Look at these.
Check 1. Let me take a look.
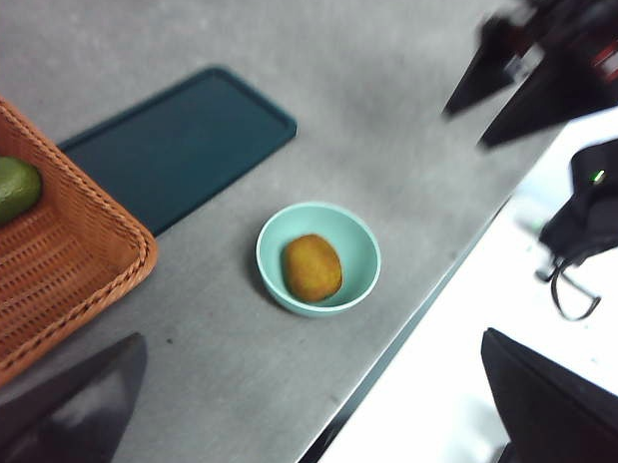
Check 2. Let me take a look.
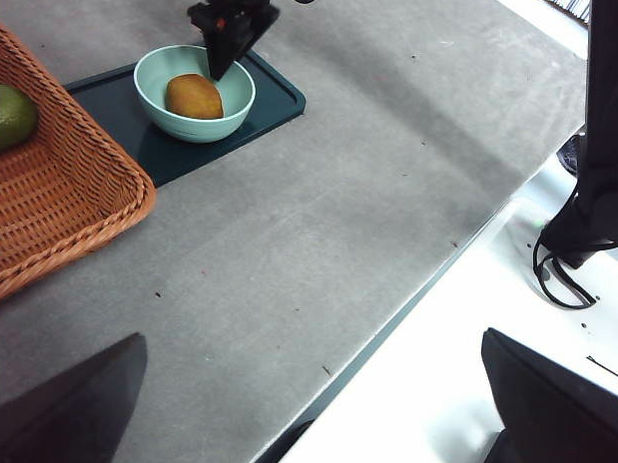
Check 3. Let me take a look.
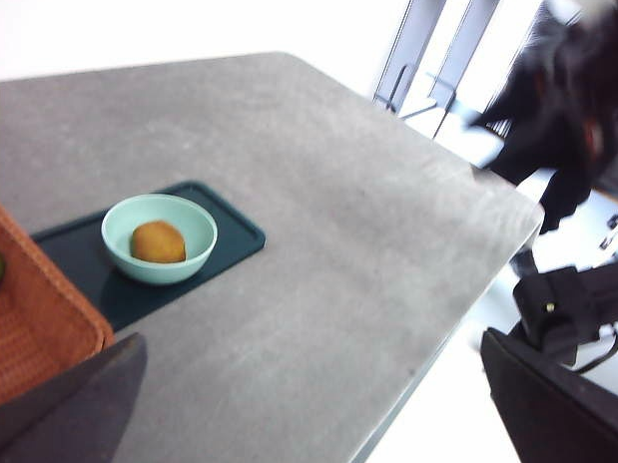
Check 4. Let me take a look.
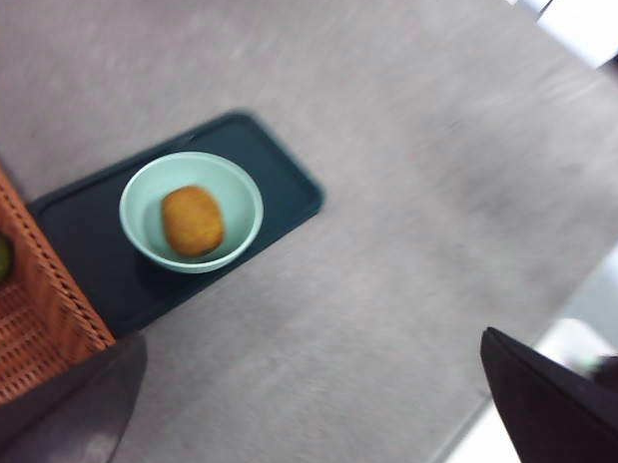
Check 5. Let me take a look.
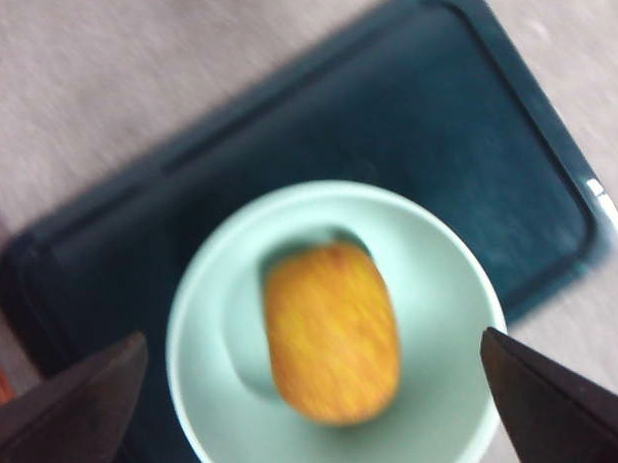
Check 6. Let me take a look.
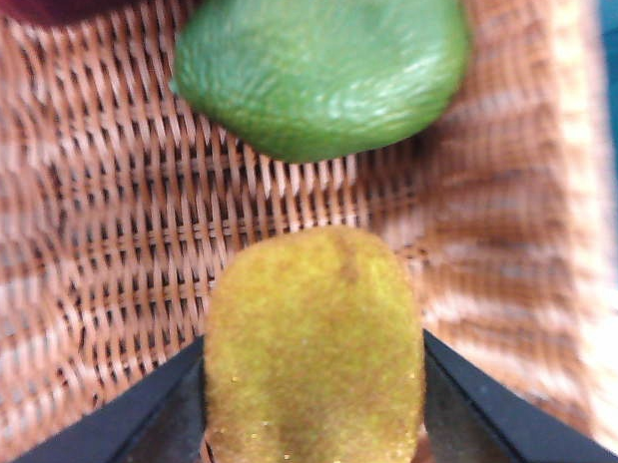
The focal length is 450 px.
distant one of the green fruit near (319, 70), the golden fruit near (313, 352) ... The green fruit
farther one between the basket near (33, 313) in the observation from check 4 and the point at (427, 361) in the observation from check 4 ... The point at (427, 361) in the observation from check 4
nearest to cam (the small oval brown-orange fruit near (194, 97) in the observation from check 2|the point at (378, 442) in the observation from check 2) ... The point at (378, 442) in the observation from check 2
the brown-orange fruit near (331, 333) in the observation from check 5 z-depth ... 18.0 centimetres
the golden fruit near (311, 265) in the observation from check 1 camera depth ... 44.2 centimetres
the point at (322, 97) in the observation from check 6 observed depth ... 12.3 centimetres
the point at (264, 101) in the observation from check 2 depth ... 56.8 centimetres
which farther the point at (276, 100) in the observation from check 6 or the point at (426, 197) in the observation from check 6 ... The point at (426, 197) in the observation from check 6
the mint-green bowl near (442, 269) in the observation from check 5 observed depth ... 18.3 centimetres
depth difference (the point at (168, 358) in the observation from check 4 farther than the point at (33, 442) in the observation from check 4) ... 32.0 centimetres
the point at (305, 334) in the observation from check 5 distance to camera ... 18.1 centimetres
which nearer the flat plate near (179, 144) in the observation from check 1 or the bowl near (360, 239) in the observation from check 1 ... The bowl
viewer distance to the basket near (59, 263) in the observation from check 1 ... 42.7 centimetres
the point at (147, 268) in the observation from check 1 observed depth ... 38.6 centimetres
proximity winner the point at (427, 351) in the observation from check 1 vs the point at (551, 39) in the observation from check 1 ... The point at (551, 39) in the observation from check 1
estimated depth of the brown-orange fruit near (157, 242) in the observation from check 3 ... 50.7 centimetres
